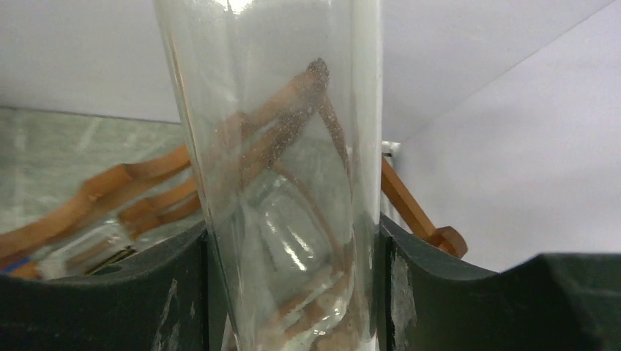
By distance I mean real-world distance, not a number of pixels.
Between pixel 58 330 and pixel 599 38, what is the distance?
1.538 ft

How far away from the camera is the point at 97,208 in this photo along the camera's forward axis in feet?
0.733

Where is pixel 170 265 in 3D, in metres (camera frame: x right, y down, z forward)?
(-0.036, 0.022, 0.077)

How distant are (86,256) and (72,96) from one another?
28.0 cm

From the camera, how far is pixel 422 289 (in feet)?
0.211

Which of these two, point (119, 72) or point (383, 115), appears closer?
point (119, 72)

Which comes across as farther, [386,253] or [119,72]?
[119,72]

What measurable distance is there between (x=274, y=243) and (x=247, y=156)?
0.029 m

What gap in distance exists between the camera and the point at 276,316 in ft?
0.354

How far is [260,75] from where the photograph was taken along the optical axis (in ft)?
0.290

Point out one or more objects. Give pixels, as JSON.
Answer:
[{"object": "clear glass wine bottle", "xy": [282, 161]}]

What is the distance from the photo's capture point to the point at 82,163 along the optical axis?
0.446 m

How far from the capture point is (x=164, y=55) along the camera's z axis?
36.5 centimetres

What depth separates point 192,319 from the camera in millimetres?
84

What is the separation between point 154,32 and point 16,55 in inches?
6.55

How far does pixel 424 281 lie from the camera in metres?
0.065

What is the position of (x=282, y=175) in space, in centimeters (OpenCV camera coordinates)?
(-1.0, 0.0, 9.7)

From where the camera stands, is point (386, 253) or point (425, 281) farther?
point (386, 253)
